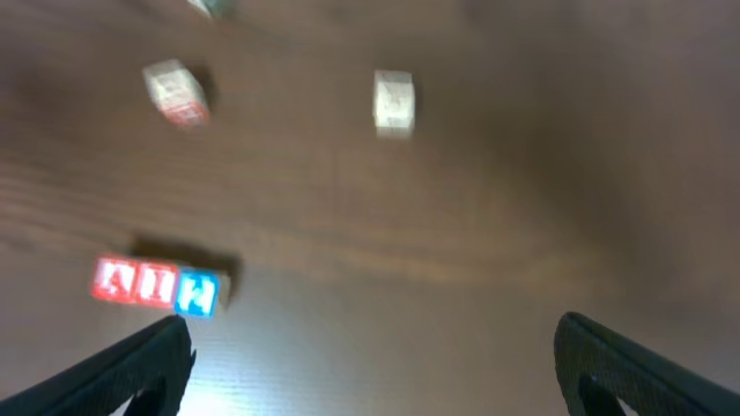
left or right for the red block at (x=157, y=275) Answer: left
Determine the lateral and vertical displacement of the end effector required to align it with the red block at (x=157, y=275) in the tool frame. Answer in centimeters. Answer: left 15.9 and down 9.4
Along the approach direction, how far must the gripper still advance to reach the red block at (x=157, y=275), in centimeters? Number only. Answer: 16.3
